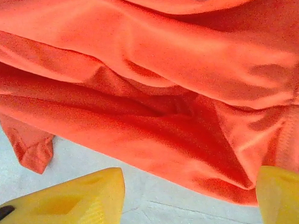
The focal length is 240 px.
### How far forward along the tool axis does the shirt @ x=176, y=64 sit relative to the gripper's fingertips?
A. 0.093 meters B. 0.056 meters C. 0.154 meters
B. 0.056 meters

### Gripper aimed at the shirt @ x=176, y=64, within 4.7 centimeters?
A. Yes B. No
A. Yes

